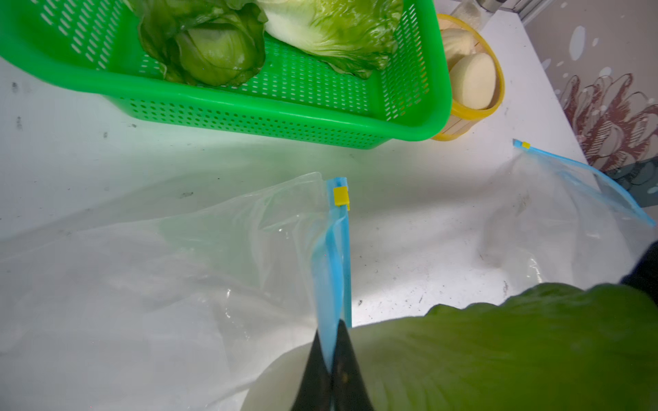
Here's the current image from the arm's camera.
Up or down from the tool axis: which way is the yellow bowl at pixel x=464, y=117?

Up.

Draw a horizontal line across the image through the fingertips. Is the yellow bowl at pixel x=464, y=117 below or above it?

Above.

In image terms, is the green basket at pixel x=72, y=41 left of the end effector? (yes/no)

Yes.

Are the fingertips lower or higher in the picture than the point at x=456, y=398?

Higher.

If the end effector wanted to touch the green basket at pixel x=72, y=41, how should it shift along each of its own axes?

212 millimetres to the left; 112 millimetres up; 164 millimetres forward.

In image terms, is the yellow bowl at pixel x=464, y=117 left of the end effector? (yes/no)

No.

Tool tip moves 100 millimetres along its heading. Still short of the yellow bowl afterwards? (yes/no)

Yes.

